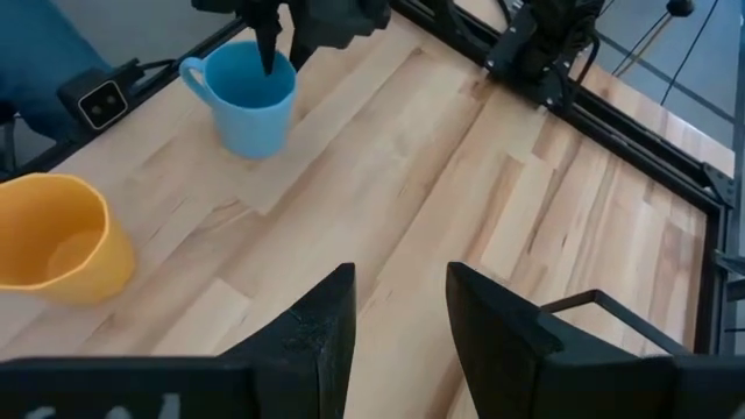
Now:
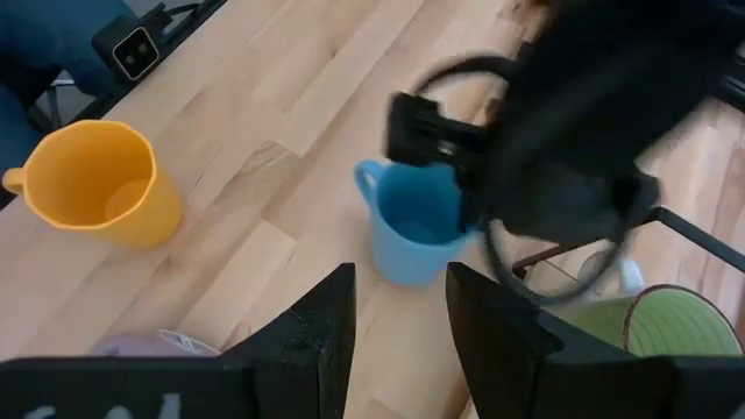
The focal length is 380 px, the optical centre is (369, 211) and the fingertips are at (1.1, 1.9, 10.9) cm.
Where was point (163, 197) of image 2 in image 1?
[113, 253]
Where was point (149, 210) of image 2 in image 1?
[96, 265]
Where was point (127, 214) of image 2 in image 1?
[70, 274]
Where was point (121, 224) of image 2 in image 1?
[61, 284]
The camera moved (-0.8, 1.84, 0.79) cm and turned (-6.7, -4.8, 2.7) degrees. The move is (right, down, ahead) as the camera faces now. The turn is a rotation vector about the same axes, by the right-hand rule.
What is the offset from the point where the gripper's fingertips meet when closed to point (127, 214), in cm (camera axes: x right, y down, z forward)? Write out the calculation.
Same point in image 1: (70, 274)
Lens distortion: small
Without the rotation = (70, 274) rotated by (6.7, 4.8, -2.7) degrees = (124, 239)
Shift in y = 239 - 214 = 25 px
Pixels from centre = 239 - 211 = 28 px
Depth = (focal length * move down - pixels from centre * move ahead) / shift = (380 * 1.84 - 28 * 0.79) / 25 = (699.2 - 22.12) / 25 = 677.08 / 25 = 27.1 cm
Right of the camera = (x - centre x) * depth / focal length = (127 - 369) * 27.1 / 380 = -17.3 cm
Down from the camera = (y - centre y) * depth / focal length = (214 - 211) * 27.1 / 380 = 0.2 cm
Offset = (right, down, depth) - fingertips = (-17.3, 0.2, 27.1) - (1.1, 1.9, 10.9) = (-18.4, -1.7, 16.2) cm
Between the fingers? no
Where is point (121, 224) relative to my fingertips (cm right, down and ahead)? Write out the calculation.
Same point in image 1: (61, 284)
Lens distortion: small
Without the rotation = (61, 284) rotated by (6.7, 4.8, -2.7) degrees = (117, 248)
Shift in y = 248 - 224 = 24 px
Pixels from centre = 248 - 211 = 37 px
Depth = (focal length * move down - pixels from centre * move ahead) / shift = (380 * 1.84 - 37 * 0.79) / 24 = (699.2 - 29.23) / 24 = 669.97 / 24 = 27.9 cm
Right of the camera: about -18.4 cm
Down from the camera: about 0.9 cm
Offset = (right, down, depth) - fingertips = (-18.4, 0.9, 27.9) - (1.1, 1.9, 10.9) = (-19.5, -1.0, 17.0) cm
Between the fingers? no
